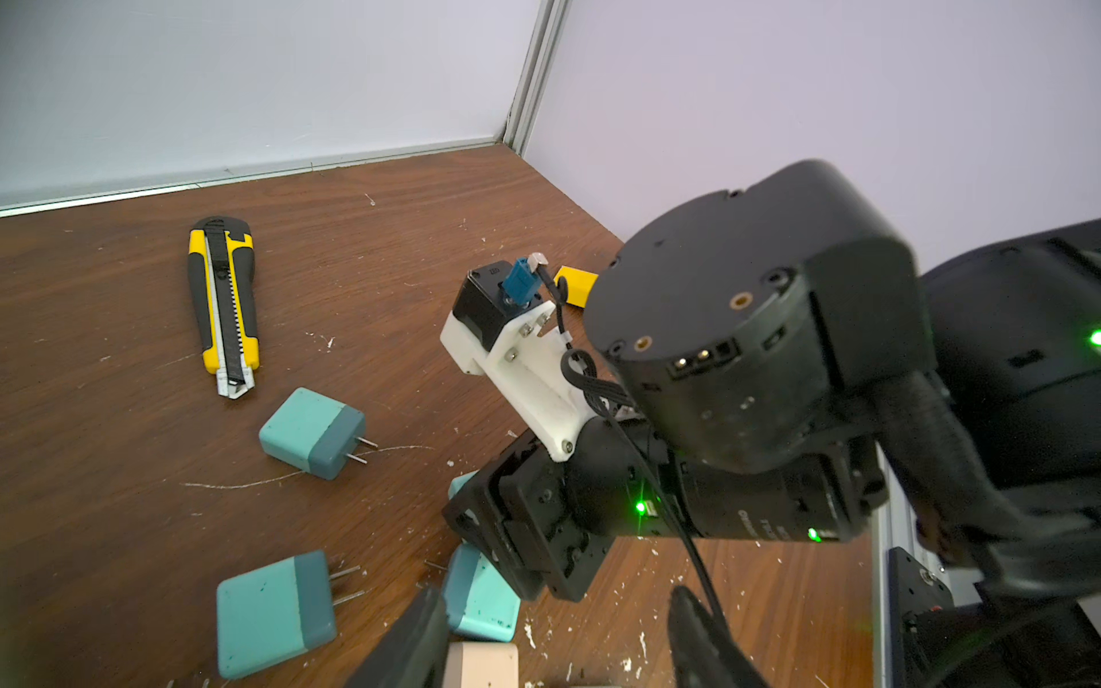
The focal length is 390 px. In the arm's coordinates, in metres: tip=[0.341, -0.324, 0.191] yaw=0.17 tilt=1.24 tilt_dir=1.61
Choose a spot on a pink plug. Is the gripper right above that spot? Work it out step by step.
Pink plug: at (481, 665)
Going straight down, the gripper lands at: (440, 681)
Error right in the image ≈ 0.016 m
Error up in the image ≈ 0.004 m
Image right, in the arm's axes = (cos(yaw), sin(yaw)) = (cos(0.17), sin(0.17)) = (0.986, 0.169)
Image up, in the arm's axes = (-sin(yaw), cos(yaw)) = (-0.169, 0.986)
Move = error right × image right + error up × image up = 0.016 × (0.986, 0.169) + 0.004 × (-0.169, 0.986) = (0.015, 0.007) m
Target = tip + move = (0.341, -0.324) + (0.015, 0.007) = (0.356, -0.317) m
Length of the move = √(0.015² + 0.007²) = 0.017 m
Lined up (within 0.02 m)? 0.017 < 0.02, so yes
